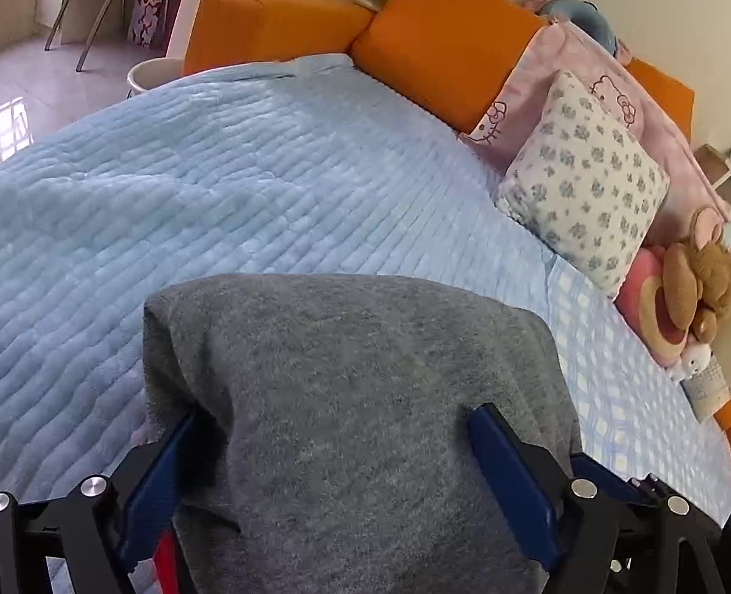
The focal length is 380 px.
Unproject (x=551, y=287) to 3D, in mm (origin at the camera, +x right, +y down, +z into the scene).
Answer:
(327, -19, 606)

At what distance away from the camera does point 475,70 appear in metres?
0.74

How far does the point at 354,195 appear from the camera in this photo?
0.46m

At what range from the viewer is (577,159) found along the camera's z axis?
0.64m

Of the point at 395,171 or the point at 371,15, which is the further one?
the point at 371,15

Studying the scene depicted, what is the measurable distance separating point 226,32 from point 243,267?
1.541ft

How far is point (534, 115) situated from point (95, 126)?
839 millimetres

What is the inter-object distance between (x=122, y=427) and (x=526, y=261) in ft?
2.06

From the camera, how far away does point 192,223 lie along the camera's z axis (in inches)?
12.60

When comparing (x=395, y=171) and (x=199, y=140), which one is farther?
(x=395, y=171)

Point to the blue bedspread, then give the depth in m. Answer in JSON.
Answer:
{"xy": [88, 234], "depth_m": 0.254}

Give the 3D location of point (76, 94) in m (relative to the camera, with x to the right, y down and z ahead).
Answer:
(-1.020, -0.755, 0.912)

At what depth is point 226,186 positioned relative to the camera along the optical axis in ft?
1.20

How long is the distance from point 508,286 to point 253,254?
37.5 cm

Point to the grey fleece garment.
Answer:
(364, 442)

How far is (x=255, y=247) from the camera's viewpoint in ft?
1.12

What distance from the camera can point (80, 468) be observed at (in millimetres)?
169

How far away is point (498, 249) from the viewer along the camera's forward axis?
58.7cm

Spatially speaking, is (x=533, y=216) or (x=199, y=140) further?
(x=533, y=216)
